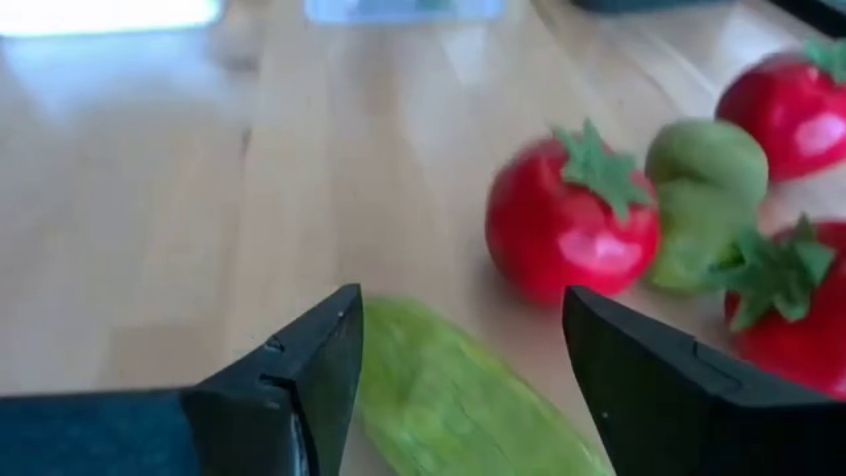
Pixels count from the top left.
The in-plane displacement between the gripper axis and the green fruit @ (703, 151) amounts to 12.5 cm right and 2.3 cm up.
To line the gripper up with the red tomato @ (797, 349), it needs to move 11.1 cm right.
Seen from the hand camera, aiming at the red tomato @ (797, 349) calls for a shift down.
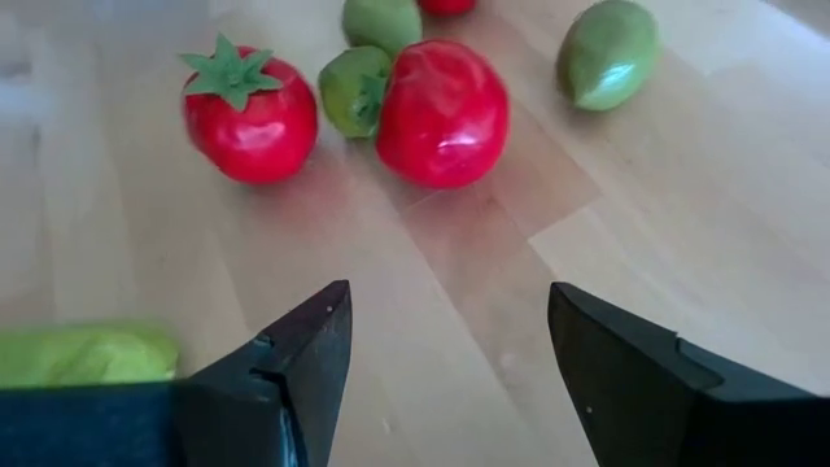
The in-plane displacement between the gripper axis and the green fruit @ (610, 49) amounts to 8.5 cm right and 6.8 cm up.
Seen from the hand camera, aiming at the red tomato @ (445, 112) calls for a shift up.
